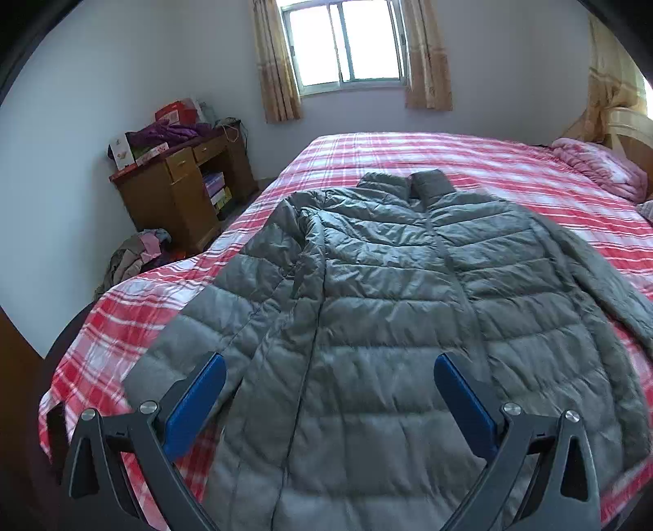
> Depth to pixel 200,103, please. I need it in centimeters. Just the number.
162.8
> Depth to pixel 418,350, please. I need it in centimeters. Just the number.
21.3
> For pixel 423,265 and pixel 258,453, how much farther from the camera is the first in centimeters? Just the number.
13.7
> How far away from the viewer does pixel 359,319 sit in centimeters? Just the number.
23.8
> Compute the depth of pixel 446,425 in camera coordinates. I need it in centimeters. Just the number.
16.0
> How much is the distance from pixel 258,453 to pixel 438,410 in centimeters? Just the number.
14.9
